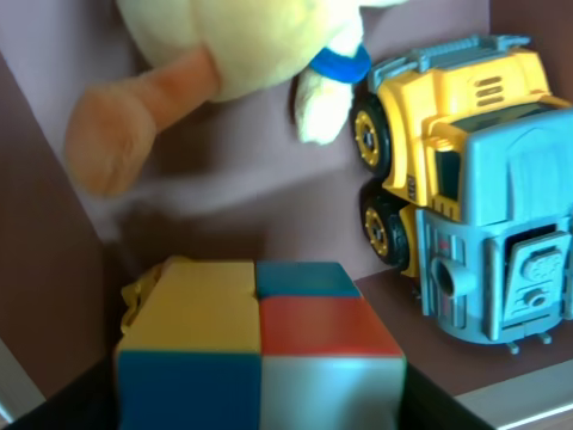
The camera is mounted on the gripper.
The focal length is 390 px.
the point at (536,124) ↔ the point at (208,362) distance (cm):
11.1
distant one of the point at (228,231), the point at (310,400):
point at (228,231)
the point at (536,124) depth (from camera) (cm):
11.6
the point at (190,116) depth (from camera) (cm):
15.7
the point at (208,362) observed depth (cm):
6.4
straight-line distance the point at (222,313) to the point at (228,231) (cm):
10.4
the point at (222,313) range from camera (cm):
7.8
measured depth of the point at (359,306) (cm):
8.6
